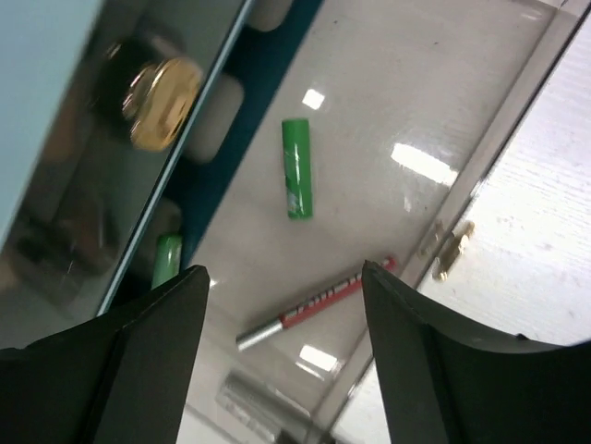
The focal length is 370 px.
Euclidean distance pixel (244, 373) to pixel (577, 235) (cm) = 25.0
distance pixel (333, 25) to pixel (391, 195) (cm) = 12.7
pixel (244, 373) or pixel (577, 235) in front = pixel (577, 235)
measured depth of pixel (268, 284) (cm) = 27.8
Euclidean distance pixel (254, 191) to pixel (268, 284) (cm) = 7.2
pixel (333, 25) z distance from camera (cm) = 25.7
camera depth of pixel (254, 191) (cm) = 27.8
